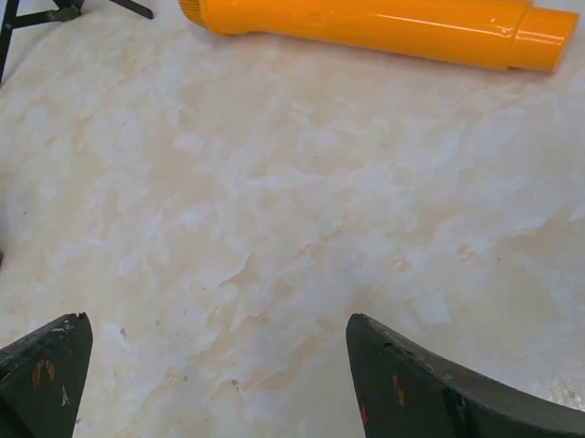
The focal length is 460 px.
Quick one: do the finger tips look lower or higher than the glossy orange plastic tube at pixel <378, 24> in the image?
lower
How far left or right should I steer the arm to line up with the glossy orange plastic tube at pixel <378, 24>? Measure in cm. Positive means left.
-8.5
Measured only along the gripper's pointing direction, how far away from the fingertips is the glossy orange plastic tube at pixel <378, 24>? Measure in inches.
6.8
